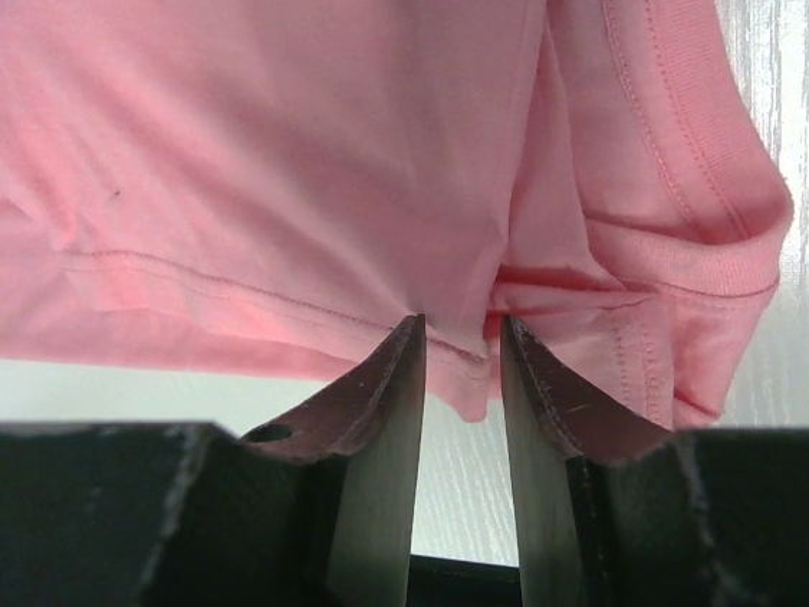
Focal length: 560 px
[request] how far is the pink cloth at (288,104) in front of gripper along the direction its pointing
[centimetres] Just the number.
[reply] 5.2
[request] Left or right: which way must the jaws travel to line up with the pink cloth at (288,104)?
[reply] left
